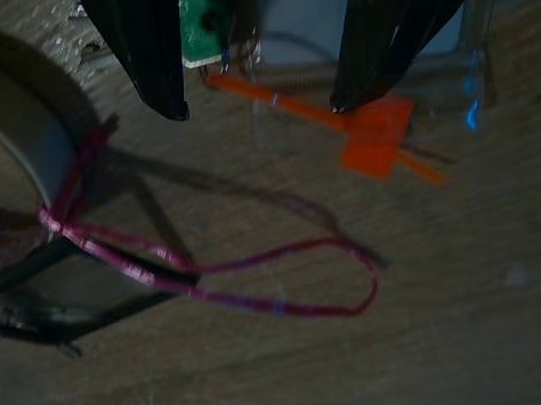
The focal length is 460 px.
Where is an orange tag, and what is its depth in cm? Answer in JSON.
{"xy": [378, 124], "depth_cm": 14.8}
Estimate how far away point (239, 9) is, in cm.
13.4
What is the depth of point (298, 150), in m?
0.16
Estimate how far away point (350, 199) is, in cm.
17.0
